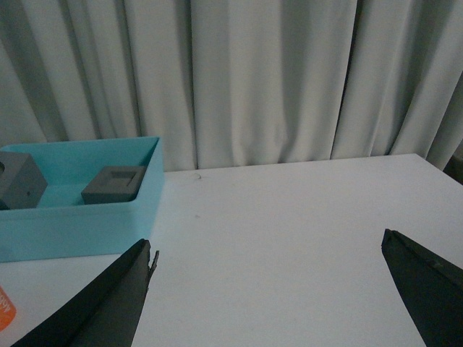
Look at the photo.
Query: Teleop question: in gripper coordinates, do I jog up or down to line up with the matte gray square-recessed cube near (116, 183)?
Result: Down.
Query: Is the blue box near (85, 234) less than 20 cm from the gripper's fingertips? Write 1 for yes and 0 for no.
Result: 0
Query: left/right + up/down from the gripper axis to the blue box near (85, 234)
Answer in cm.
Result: 22.8 cm to the left / 22.1 cm down.
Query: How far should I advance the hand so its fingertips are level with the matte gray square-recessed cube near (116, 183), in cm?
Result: 34.1 cm.
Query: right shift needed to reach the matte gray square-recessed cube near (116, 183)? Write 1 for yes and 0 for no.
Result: 0
